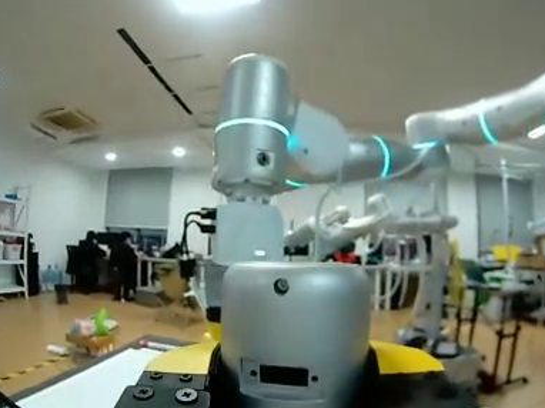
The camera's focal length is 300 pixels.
gripper aperture needed for the grey cylinder seen at (258, 104) (mm)? Just the number. -> 92
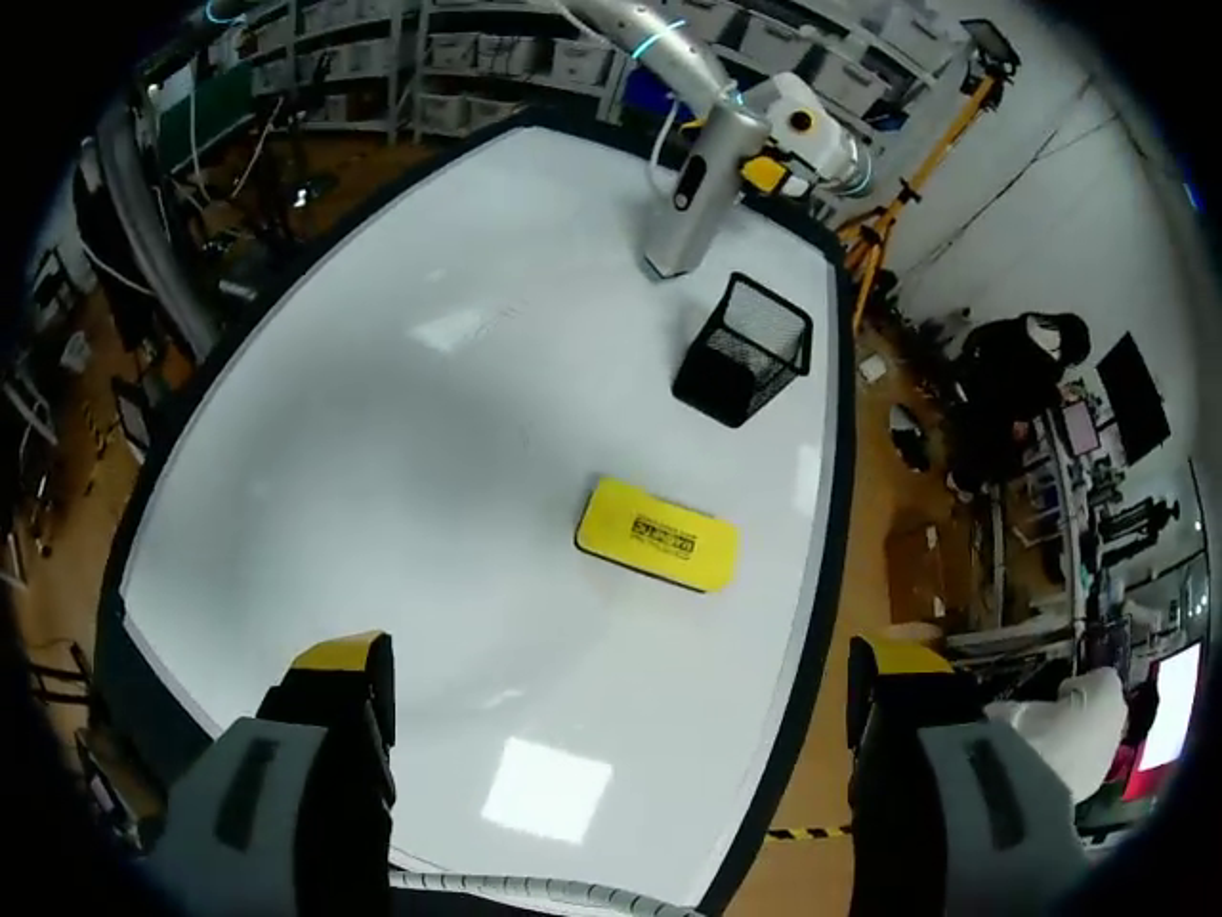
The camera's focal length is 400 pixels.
gripper aperture needed for the yellow eraser (mm)? Just the number. -> 50
